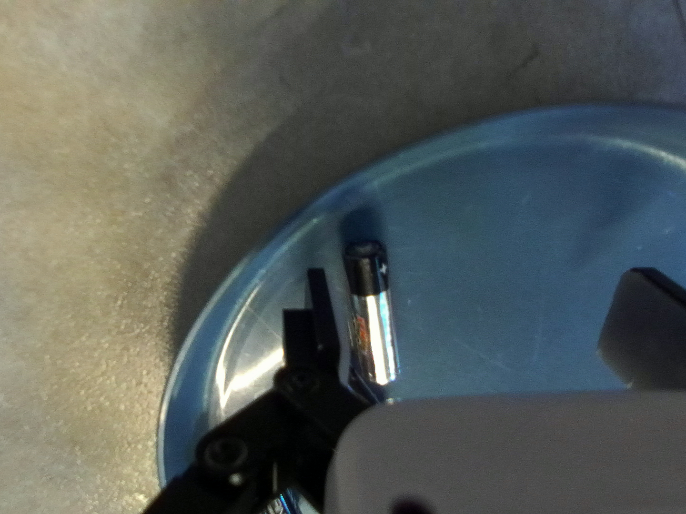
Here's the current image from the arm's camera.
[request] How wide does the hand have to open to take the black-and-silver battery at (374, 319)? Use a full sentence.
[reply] The span of the black-and-silver battery at (374, 319) from edge to edge is 0.012 m.
